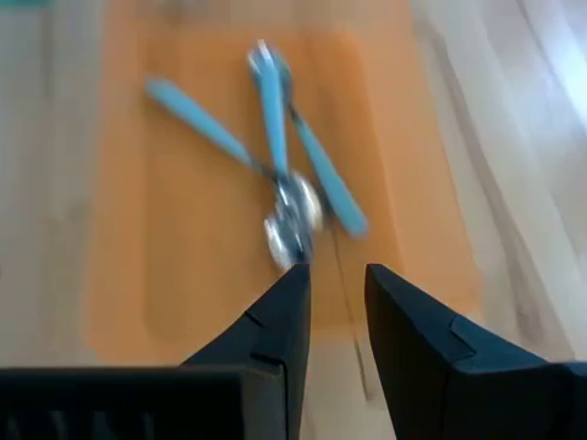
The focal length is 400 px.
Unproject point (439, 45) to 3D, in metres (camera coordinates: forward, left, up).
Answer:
(0.335, -0.125, 0.149)

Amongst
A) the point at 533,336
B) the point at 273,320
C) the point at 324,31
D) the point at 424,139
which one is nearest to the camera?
the point at 273,320

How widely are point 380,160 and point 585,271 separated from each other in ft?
0.556

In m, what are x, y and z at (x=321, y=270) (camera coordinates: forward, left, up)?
(0.260, -0.018, -0.033)

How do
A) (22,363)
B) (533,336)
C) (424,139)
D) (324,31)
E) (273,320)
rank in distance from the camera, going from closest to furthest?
(273,320)
(22,363)
(533,336)
(424,139)
(324,31)

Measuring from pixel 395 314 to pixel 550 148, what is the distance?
12.11 inches

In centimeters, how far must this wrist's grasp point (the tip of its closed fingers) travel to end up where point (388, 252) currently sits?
16.8

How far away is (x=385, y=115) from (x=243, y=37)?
12.7cm

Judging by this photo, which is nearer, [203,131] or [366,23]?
[203,131]

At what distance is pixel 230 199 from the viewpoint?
0.268m

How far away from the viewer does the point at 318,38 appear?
32.2 cm

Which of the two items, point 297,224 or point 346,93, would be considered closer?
point 297,224

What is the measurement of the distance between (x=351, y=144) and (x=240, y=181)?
8.6 centimetres

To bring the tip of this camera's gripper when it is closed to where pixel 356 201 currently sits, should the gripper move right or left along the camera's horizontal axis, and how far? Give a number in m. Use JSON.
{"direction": "right", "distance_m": 0.030}

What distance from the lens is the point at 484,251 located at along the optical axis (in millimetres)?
277

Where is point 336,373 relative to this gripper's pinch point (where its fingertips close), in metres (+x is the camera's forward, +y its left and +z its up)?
(0.131, -0.012, -0.075)

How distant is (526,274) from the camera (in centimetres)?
27.5

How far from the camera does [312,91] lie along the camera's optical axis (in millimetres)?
305

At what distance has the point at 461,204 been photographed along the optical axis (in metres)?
0.287

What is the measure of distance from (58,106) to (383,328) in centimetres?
27.9

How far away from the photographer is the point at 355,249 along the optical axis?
0.267 metres

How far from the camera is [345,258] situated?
0.264m

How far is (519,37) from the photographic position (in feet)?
1.145

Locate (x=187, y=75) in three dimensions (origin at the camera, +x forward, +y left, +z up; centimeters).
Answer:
(29.7, 7.8, 10.7)

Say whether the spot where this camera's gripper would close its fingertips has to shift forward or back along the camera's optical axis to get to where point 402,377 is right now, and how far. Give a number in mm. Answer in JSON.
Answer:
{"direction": "back", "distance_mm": 29}

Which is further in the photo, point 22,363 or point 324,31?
point 324,31

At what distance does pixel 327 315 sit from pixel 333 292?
1.5 cm
